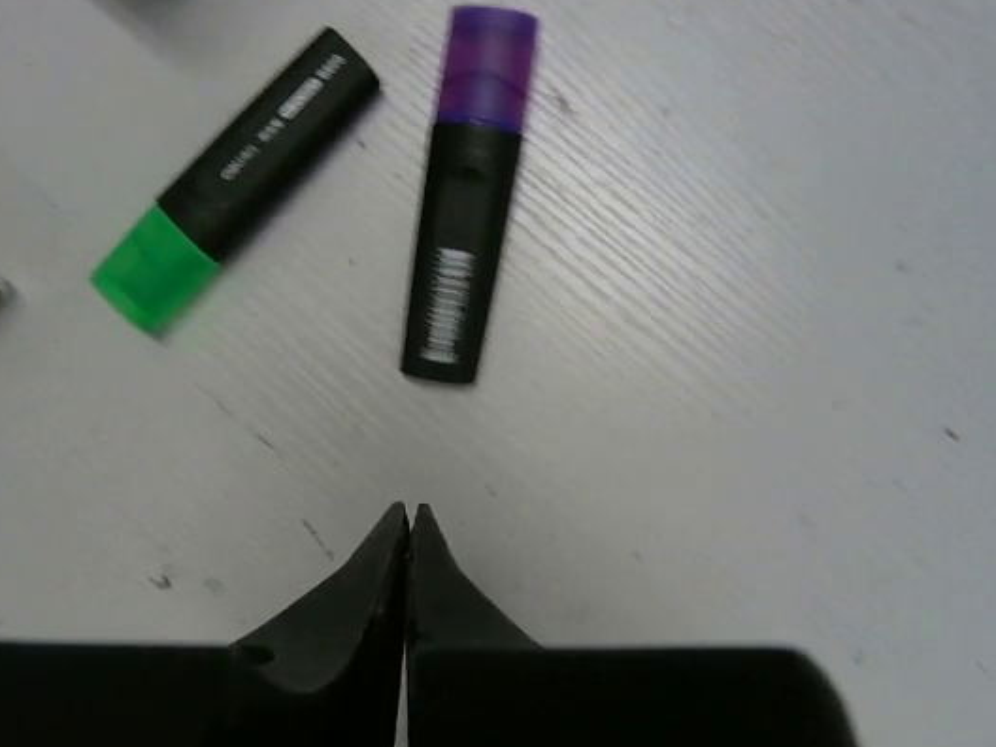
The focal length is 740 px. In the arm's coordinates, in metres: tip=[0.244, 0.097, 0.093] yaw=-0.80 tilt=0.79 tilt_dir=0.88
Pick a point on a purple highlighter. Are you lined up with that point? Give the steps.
Purple highlighter: at (491, 42)
Spot straight below the gripper: (448, 466)
Error right in the picture ≈ 0.012 m
Error up in the picture ≈ 0.120 m
Picture right, in the arm's axes = (cos(yaw), sin(yaw)) = (cos(-0.80), sin(-0.80)) = (0.697, -0.717)
Picture up, in the arm's axes = (-sin(yaw), cos(yaw)) = (0.717, 0.697)
Move = error right × picture right + error up × picture up = 0.012 × (0.697, -0.717) + 0.120 × (0.717, 0.697) = (0.094, 0.075) m
Goal = tip + move = (0.244, 0.097) + (0.094, 0.075) = (0.338, 0.172) m
Distance to move = √(0.094² + 0.075²) = 0.120 m
Lined up (within 0.02 m)? 0.120 ≥ 0.02, so no
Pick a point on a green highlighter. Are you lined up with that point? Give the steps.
Green highlighter: at (227, 191)
Spot straight below the gripper: (448, 466)
Error right in the picture ≈ -0.065 m
Error up in the picture ≈ 0.081 m
Picture right, in the arm's axes = (cos(yaw), sin(yaw)) = (cos(-0.80), sin(-0.80)) = (0.697, -0.717)
Picture up, in the arm's axes = (-sin(yaw), cos(yaw)) = (0.717, 0.697)
Move = error right × picture right + error up × picture up = -0.065 × (0.697, -0.717) + 0.081 × (0.717, 0.697) = (0.013, 0.103) m
Goal = tip + move = (0.244, 0.097) + (0.013, 0.103) = (0.257, 0.200) m
Distance to move = √(0.013² + 0.103²) = 0.104 m
Lined up (within 0.02 m)? 0.104 ≥ 0.02, so no
